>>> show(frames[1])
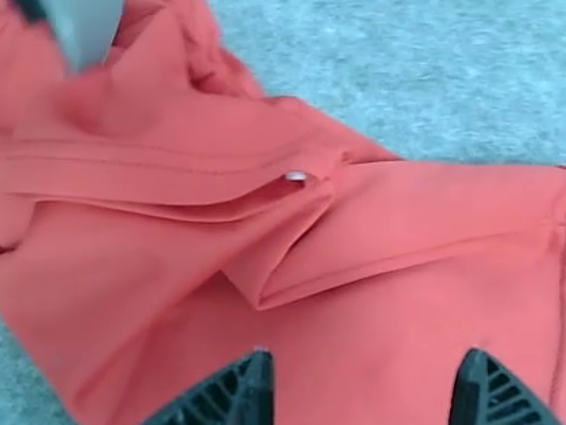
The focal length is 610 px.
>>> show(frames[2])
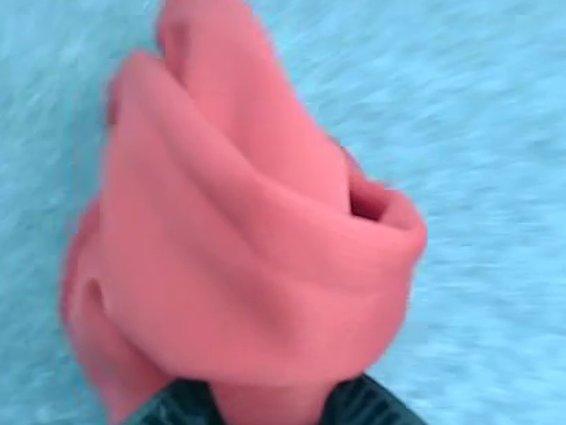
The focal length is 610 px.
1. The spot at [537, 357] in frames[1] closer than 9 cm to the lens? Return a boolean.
false
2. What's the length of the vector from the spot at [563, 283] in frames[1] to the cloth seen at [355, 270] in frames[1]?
I get 7.9 cm.
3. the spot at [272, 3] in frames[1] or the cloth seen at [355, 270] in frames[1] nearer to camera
That would be the cloth seen at [355, 270] in frames[1].
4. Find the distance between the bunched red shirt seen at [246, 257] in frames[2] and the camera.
Somewhere near 11.2 cm.
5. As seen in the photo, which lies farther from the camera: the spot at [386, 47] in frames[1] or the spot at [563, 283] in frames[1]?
The spot at [386, 47] in frames[1], it's more distant.
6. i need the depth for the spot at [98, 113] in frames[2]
It's about 32.9 cm away.
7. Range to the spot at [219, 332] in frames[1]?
I'd estimate 19.8 cm.
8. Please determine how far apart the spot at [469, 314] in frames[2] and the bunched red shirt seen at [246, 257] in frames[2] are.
Somewhere around 17.0 cm.
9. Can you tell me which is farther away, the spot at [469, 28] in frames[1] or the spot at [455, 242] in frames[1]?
The farther one is the spot at [469, 28] in frames[1].
